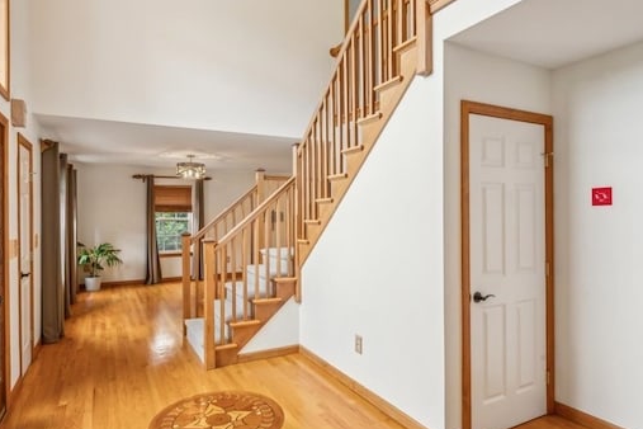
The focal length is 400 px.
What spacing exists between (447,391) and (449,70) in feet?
6.01

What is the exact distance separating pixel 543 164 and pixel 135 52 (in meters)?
3.81

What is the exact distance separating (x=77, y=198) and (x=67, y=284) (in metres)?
2.76

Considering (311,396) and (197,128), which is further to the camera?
(197,128)

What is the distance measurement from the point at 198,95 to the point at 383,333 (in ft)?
10.1

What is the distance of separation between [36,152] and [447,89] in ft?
12.8

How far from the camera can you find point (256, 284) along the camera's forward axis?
149 inches

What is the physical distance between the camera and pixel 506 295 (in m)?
2.55

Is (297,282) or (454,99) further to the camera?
(297,282)

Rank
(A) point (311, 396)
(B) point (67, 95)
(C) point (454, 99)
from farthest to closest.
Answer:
(B) point (67, 95) > (A) point (311, 396) > (C) point (454, 99)

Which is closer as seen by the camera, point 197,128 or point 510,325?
point 510,325

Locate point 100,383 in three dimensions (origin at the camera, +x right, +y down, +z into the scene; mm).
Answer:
(-1803, 1381, 3194)

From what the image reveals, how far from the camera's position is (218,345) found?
361 centimetres

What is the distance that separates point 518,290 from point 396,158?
1.15 m

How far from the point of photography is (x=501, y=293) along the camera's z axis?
2.52 metres

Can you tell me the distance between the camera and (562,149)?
8.85 feet

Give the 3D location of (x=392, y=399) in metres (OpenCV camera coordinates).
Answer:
(0.48, 1.25, 2.72)

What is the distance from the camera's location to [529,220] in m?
2.65

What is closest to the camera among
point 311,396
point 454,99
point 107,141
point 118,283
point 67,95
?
point 454,99

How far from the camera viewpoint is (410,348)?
256 centimetres

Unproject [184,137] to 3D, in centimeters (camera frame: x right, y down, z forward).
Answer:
(-164, -92, 468)

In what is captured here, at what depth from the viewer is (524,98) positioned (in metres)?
2.61

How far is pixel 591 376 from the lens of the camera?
101 inches
